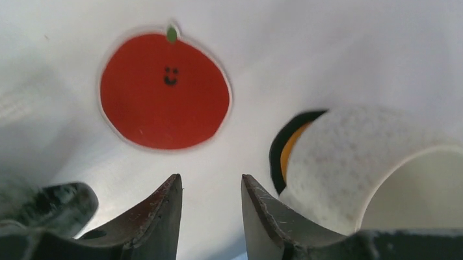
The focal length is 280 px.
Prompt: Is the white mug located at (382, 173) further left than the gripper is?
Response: No.

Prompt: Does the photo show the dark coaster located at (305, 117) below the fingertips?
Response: No.

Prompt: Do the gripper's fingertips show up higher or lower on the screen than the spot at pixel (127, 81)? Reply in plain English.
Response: The gripper's fingertips are lower in the picture.

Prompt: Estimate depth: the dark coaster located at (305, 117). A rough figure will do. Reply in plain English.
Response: I'd say 21 cm.

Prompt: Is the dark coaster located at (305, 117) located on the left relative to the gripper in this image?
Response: No.

